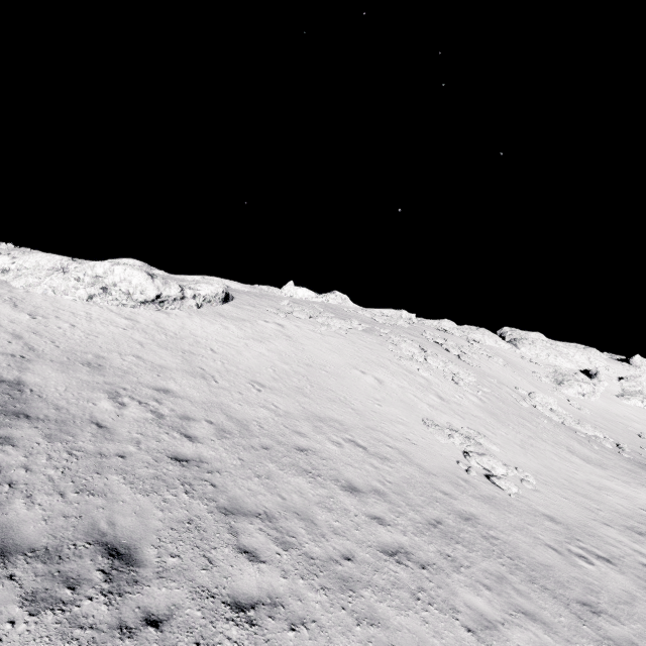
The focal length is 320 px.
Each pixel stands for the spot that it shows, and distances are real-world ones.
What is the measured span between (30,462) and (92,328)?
35.3ft

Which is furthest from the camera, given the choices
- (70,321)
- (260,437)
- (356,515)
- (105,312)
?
(105,312)

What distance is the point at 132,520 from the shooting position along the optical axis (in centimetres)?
619

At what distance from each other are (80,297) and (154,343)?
6764 mm

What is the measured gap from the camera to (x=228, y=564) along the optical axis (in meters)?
6.02

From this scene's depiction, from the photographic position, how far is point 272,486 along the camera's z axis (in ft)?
29.1

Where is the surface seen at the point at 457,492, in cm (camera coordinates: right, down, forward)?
(509, 639, 1221)

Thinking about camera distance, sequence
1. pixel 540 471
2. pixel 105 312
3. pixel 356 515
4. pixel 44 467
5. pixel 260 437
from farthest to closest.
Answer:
pixel 105 312
pixel 540 471
pixel 260 437
pixel 356 515
pixel 44 467

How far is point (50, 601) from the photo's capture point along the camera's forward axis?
174 inches

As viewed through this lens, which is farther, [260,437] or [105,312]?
[105,312]

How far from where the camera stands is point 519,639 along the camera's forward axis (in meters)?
6.84

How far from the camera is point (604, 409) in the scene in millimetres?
45656

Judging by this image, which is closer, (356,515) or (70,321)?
(356,515)

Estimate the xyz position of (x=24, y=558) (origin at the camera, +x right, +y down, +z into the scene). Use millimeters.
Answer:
(-4462, 3526, 4832)

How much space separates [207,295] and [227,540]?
66.3 ft

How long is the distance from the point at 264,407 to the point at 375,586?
306 inches

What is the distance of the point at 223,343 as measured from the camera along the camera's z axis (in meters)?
19.1

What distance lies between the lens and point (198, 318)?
22016 mm

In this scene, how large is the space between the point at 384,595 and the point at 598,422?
4409cm

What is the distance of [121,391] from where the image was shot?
1088 cm

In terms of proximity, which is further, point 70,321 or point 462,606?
point 70,321

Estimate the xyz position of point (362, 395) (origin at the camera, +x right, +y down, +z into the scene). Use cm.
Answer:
(226, 408, 1828)

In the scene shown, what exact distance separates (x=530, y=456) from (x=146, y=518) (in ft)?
64.9
